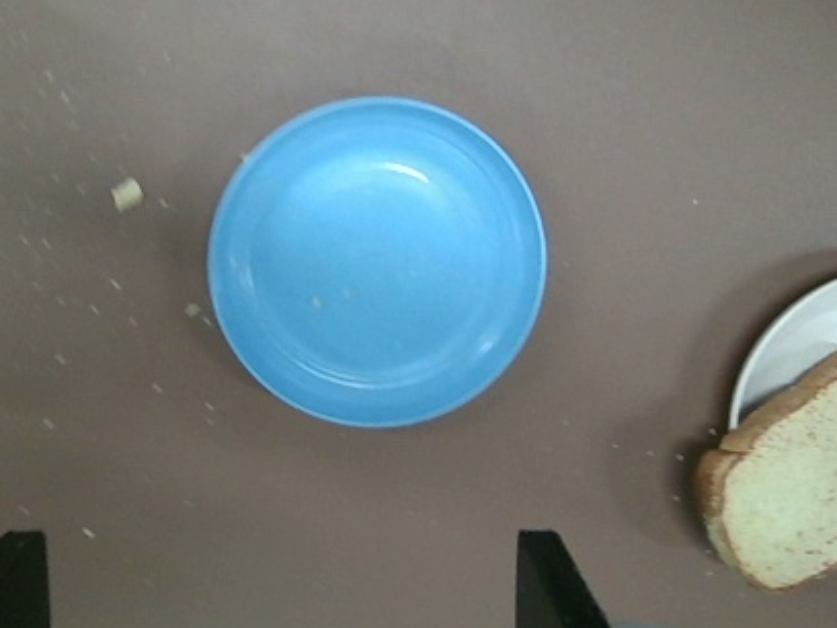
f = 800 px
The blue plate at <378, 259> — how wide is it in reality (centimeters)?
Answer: Something like 20.0 centimeters.
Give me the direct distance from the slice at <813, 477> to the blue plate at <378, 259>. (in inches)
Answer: About 11.7 inches apart.
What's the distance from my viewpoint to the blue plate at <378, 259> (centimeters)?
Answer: The camera is 48.3 centimeters from the blue plate at <378, 259>.
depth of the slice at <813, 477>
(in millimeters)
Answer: It's 481 millimeters away.
